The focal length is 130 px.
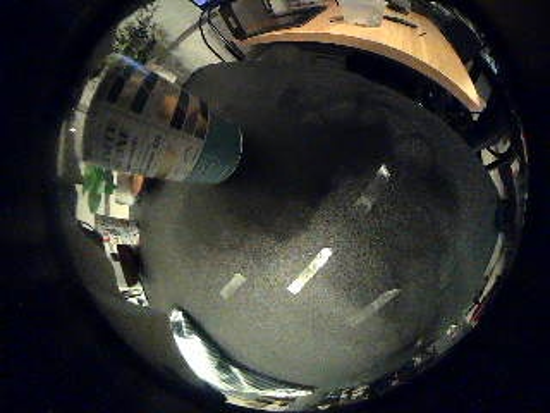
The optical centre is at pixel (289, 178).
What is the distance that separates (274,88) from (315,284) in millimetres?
193

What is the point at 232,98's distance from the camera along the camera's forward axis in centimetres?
15.3

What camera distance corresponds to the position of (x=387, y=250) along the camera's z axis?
0.223ft

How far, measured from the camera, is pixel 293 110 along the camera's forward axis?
0.116 meters

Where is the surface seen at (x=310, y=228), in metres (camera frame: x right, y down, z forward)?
(0.013, 0.038, 0.088)

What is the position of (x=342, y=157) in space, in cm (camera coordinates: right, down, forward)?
(3.8, -1.3, 9.3)

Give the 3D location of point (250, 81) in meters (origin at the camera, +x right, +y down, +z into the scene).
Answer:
(-0.058, -0.130, 0.152)

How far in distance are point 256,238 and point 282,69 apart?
19.3 cm

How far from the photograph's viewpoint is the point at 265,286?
0.086 m

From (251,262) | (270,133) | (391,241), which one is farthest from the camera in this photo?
(270,133)

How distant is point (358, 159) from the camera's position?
8.9cm

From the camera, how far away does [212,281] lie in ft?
0.329

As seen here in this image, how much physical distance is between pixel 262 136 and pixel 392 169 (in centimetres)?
11.4

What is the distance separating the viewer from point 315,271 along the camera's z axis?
0.079 m

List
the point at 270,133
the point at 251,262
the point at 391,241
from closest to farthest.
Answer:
the point at 391,241 → the point at 251,262 → the point at 270,133

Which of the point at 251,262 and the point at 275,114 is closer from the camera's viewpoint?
the point at 251,262

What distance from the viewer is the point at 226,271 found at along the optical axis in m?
0.099

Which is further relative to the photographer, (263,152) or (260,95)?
(260,95)

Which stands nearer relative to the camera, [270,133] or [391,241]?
[391,241]

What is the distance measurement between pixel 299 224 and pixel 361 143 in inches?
3.03

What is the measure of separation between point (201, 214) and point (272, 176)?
0.096 m

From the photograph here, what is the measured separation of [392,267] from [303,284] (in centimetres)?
6.7

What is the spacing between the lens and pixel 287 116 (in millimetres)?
116
